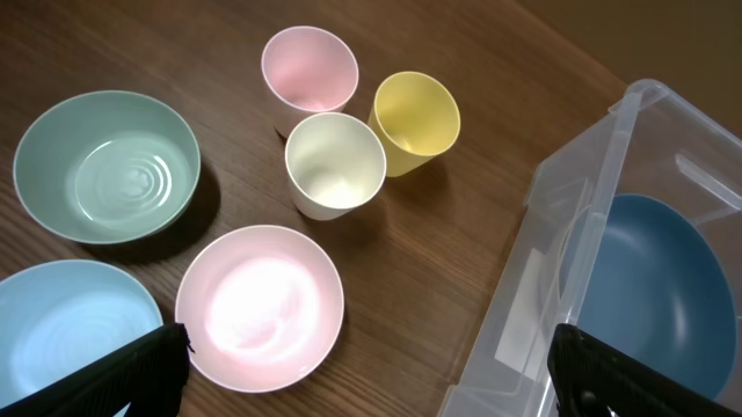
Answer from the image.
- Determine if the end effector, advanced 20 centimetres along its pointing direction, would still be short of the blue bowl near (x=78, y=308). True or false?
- False
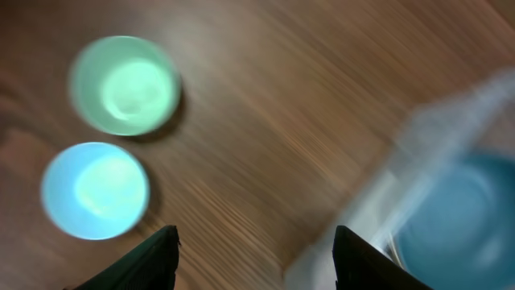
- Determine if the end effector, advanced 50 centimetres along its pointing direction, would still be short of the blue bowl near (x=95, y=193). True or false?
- False
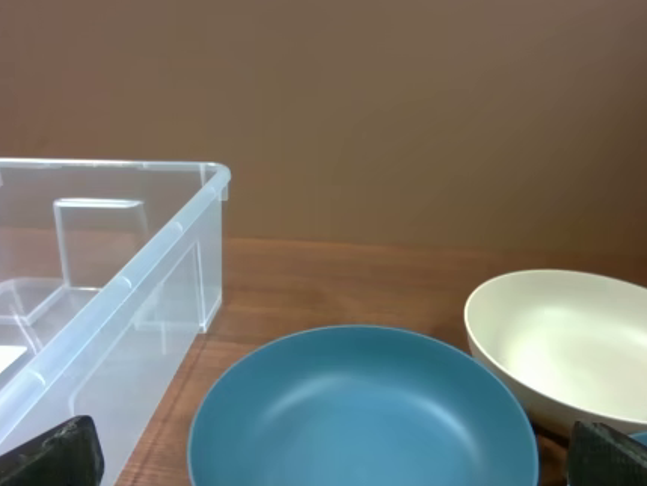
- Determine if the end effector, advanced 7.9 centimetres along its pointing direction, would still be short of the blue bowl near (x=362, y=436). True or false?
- True
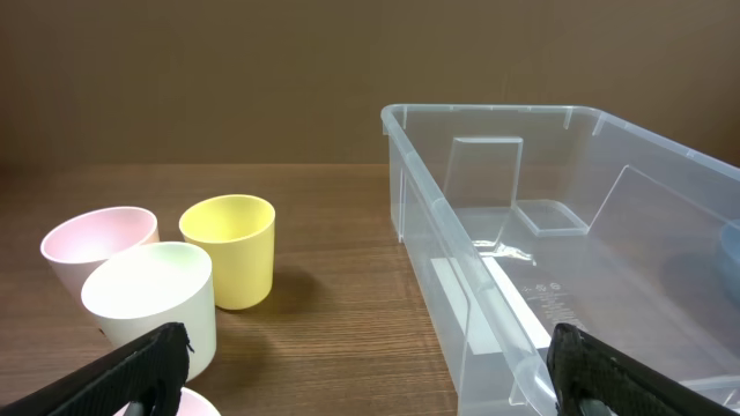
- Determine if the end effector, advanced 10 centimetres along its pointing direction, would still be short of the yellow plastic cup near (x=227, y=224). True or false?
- True
